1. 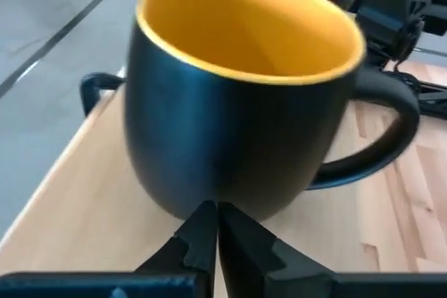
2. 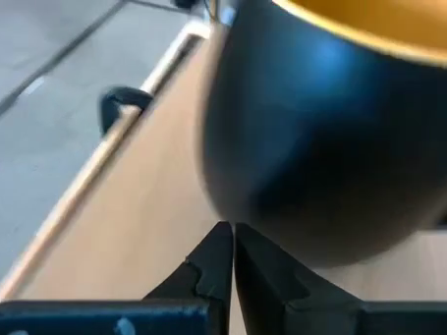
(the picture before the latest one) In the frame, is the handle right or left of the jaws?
Right

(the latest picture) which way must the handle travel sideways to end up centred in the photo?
Right

